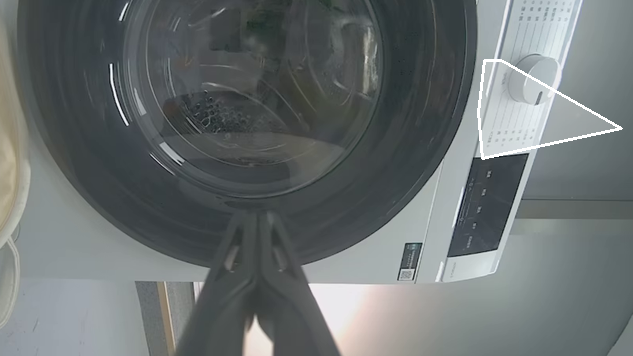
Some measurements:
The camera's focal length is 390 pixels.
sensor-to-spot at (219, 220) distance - 48.1 centimetres.
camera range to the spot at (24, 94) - 39.9 centimetres.
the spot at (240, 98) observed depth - 47.7 centimetres.
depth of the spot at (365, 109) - 48.3 centimetres.
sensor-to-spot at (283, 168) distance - 50.3 centimetres.
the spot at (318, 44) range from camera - 45.6 centimetres.
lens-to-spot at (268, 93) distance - 47.6 centimetres.
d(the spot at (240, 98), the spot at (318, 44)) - 11.4 centimetres.
